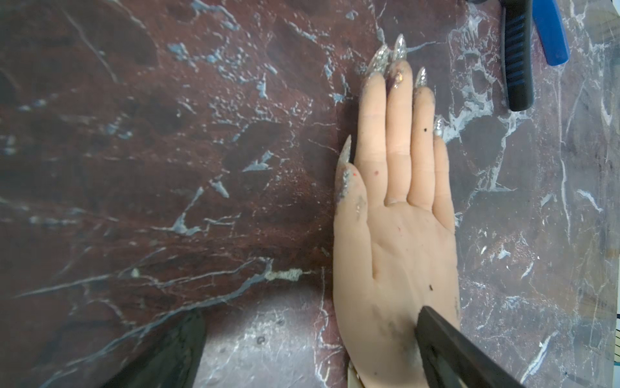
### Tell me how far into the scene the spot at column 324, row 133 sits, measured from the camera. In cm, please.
I'd estimate 12.6 cm.

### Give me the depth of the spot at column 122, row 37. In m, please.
Roughly 0.085 m.

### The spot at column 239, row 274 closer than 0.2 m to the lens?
yes

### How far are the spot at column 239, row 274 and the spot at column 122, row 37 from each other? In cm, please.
My estimate is 10.4 cm.

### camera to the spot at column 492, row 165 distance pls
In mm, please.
209 mm or so.

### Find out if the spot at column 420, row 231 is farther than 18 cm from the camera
no

